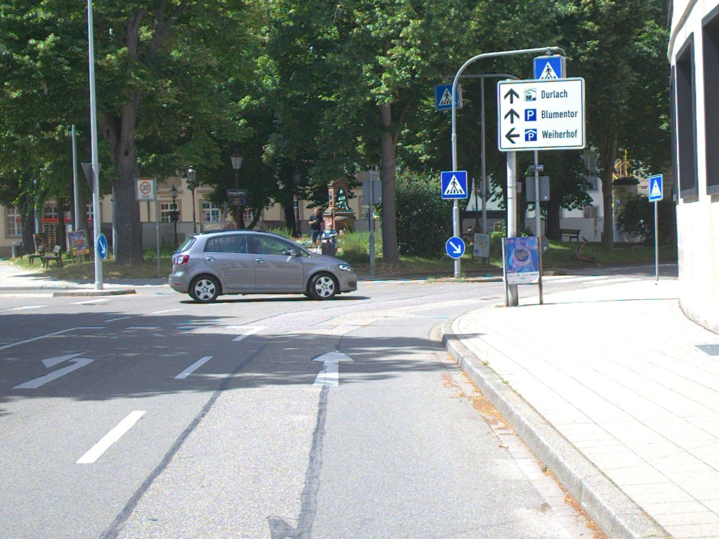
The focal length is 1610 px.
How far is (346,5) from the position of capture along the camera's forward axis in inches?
2014

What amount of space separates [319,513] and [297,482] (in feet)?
3.33

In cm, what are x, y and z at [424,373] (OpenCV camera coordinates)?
(68, 109, 1693)

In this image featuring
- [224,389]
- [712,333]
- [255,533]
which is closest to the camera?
[255,533]

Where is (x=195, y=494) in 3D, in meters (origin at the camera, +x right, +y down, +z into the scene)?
(-0.92, 1.25, 9.01)

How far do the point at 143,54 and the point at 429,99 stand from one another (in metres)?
10.2

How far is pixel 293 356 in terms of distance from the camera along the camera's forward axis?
19.2m

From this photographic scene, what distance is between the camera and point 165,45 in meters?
50.8

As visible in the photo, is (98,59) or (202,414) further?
(98,59)

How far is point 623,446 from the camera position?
9960 mm

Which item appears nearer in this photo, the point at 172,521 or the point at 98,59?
the point at 172,521

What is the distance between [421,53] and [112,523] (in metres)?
41.8

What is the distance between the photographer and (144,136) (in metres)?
50.0

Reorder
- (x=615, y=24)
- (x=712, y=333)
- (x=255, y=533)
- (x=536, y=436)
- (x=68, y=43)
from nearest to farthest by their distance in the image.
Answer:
1. (x=255, y=533)
2. (x=536, y=436)
3. (x=712, y=333)
4. (x=68, y=43)
5. (x=615, y=24)

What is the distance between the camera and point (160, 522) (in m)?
8.23

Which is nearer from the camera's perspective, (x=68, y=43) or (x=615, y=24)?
(x=68, y=43)

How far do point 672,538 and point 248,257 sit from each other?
28229 mm

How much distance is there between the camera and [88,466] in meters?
10.1

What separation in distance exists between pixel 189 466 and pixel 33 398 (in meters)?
4.57

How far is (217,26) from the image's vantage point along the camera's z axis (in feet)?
181

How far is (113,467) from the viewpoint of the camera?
10.0 meters

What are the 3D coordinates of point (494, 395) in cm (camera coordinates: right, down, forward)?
(121, 112, 1445)

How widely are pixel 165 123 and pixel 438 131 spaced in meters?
12.0
